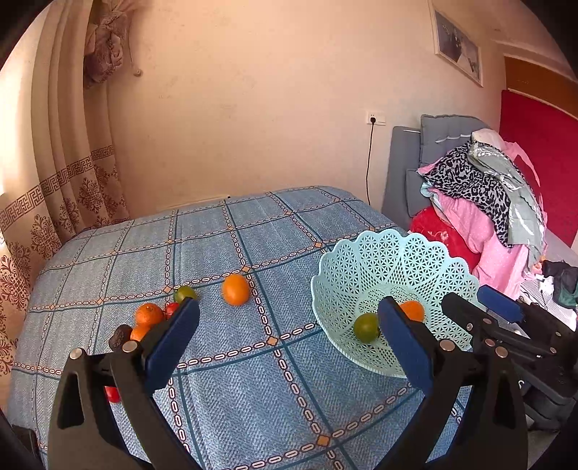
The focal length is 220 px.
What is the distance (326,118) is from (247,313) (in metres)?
1.207

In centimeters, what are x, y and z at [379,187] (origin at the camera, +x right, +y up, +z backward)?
(68.8, 37.5, -152.6)

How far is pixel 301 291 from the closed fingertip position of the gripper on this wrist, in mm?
172

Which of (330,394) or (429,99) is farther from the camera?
(429,99)

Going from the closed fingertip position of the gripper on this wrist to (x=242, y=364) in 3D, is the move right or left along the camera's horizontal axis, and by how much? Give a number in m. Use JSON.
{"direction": "left", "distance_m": 0.048}

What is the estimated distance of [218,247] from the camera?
0.378 metres

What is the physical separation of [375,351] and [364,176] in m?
1.415

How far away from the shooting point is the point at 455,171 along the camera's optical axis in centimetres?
110.7

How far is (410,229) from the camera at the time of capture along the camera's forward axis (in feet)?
4.356

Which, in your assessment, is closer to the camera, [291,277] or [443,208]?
[291,277]

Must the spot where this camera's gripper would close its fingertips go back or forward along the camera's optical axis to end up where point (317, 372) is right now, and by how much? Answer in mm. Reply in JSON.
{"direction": "forward", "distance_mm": 72}

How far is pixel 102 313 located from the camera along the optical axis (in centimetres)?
23.0

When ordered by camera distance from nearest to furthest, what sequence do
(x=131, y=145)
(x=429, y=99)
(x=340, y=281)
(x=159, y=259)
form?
1. (x=340, y=281)
2. (x=159, y=259)
3. (x=131, y=145)
4. (x=429, y=99)

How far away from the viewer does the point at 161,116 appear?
84.1cm

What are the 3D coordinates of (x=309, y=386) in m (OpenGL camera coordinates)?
(0.023, -0.151, -0.188)

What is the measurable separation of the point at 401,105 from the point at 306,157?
0.856 meters

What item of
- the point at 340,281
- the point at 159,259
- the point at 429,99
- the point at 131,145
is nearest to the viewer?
the point at 340,281

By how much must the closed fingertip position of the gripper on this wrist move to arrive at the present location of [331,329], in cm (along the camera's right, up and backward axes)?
(4.6, -6.0, -8.4)

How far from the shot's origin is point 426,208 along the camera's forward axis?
128.4 cm

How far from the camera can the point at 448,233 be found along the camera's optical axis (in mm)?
1096

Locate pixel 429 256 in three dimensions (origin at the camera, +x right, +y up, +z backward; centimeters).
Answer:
(20.7, -2.7, -27.4)

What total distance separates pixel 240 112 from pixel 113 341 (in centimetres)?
109.8

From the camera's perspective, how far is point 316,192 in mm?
574

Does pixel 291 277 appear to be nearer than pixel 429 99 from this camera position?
Yes

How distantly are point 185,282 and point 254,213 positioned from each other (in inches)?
9.20

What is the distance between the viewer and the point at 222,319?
259 millimetres

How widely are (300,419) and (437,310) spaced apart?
214 mm
